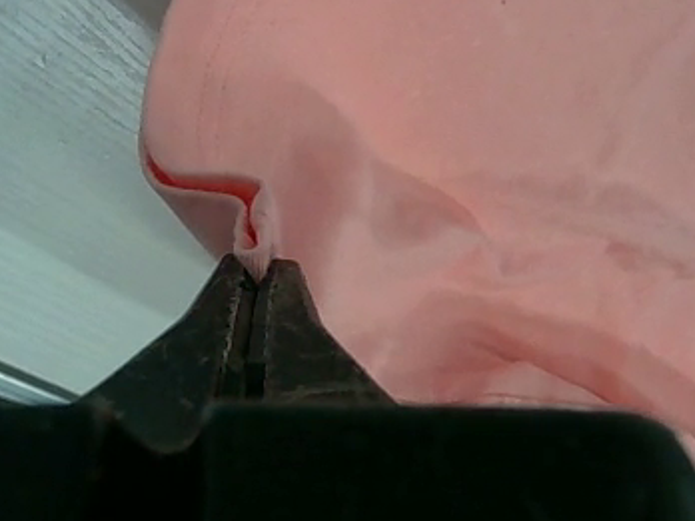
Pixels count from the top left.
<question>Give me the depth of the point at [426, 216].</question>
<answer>~26.1 centimeters</answer>
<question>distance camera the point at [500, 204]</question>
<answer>~27.4 centimeters</answer>
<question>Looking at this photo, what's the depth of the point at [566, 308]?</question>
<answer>~32.7 centimeters</answer>
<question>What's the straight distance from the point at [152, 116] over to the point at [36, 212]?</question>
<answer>~4.6 centimeters</answer>
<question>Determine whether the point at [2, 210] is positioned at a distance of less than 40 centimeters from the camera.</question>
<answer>yep</answer>
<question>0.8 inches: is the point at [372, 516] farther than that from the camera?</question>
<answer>yep</answer>
